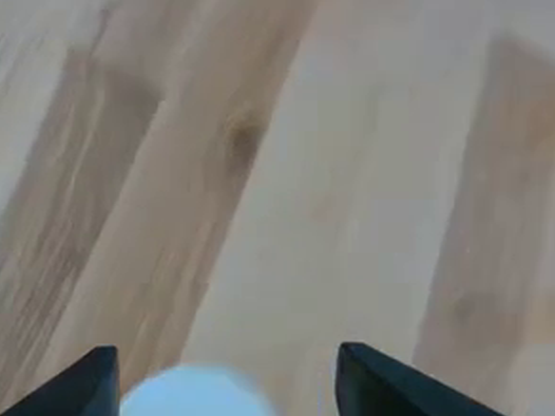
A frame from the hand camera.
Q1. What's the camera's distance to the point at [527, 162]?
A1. 30.8 cm

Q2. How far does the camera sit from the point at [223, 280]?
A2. 22.8 cm

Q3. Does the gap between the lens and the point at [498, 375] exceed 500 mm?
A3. no

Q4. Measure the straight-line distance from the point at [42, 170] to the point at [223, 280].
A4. 7.7 cm

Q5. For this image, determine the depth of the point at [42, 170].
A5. 21.4 cm

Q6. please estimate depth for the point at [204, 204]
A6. 23.5 cm

